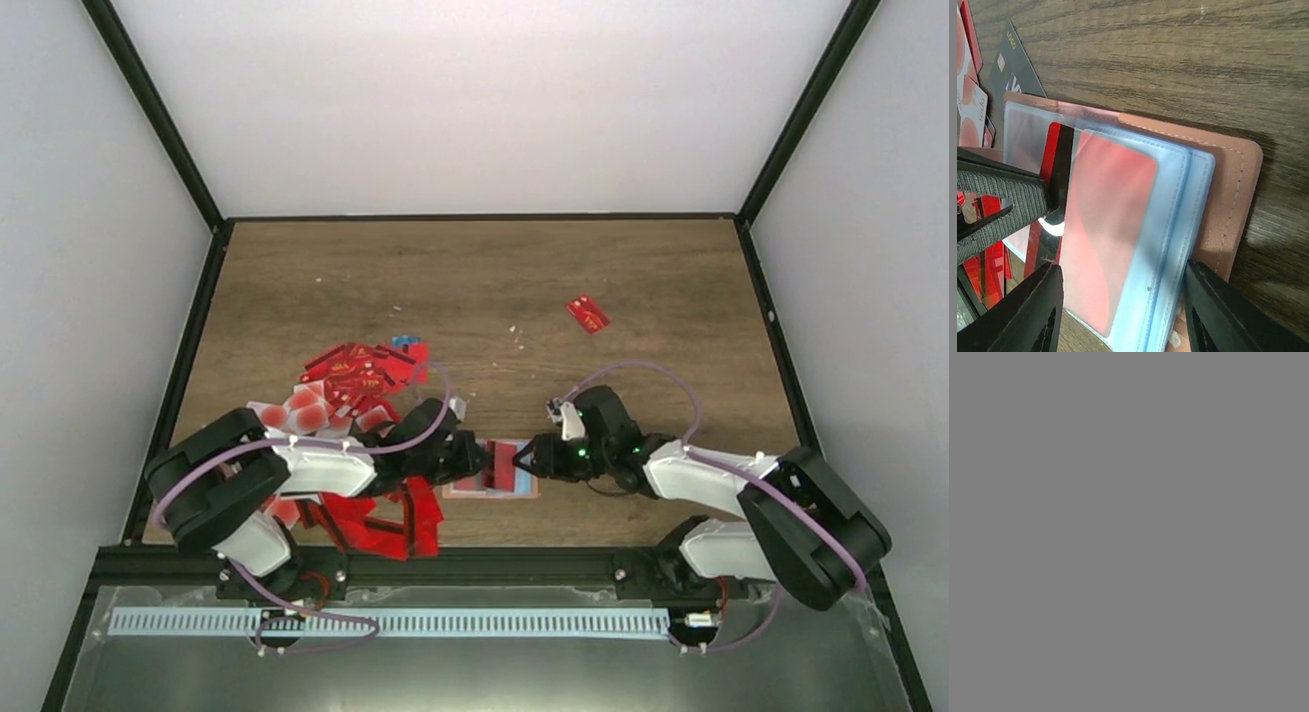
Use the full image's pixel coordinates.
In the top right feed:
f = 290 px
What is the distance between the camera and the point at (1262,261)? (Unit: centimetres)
~8.6 cm.

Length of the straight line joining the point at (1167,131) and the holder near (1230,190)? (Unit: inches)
~1.2 in.

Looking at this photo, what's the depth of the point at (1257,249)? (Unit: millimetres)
~87 mm.

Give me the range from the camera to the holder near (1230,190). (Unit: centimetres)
~8.7 cm.

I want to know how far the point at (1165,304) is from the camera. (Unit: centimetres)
~9.9 cm.

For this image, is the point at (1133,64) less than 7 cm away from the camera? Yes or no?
No.

